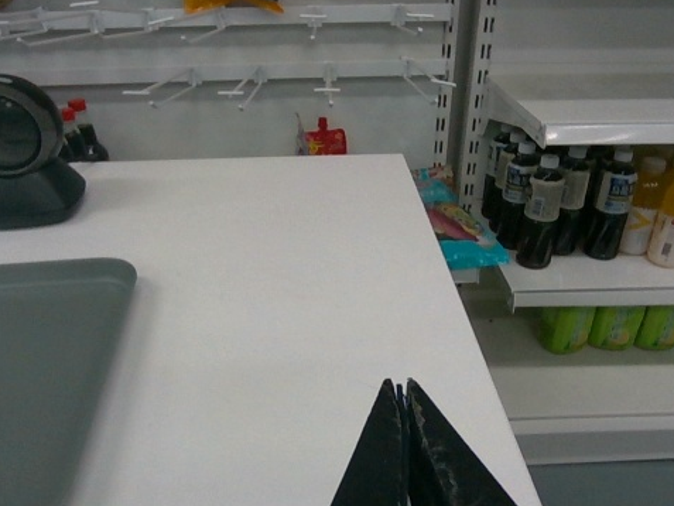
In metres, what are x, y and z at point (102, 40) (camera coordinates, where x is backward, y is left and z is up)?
(-1.073, 0.440, 0.400)

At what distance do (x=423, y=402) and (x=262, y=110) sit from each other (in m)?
1.13

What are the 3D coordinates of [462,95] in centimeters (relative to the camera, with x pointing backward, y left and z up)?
(-119.9, -26.6, 33.4)

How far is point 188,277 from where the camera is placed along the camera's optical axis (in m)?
0.47

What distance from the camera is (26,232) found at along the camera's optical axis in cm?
54.2

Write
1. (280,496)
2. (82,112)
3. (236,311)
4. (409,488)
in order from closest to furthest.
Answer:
(409,488), (280,496), (236,311), (82,112)

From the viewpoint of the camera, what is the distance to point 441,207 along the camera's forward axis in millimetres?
1052

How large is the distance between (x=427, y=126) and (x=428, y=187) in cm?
15.4

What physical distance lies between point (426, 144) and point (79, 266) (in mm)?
897

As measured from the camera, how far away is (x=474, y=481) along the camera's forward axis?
2.90 inches

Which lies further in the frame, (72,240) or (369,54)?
(369,54)

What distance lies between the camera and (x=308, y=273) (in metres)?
0.47

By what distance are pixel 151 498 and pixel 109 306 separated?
181 millimetres

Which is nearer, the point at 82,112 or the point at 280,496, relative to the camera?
the point at 280,496

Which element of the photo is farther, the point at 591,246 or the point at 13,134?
the point at 591,246

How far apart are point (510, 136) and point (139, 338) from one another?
91.7 cm

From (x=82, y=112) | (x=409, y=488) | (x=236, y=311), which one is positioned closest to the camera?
(x=409, y=488)

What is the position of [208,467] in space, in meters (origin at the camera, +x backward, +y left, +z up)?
(-0.300, 0.069, -0.115)

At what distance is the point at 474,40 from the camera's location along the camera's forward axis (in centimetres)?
112.8

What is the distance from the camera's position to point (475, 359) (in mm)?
376

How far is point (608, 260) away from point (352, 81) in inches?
24.02

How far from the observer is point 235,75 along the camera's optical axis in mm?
1114

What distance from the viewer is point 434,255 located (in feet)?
1.63
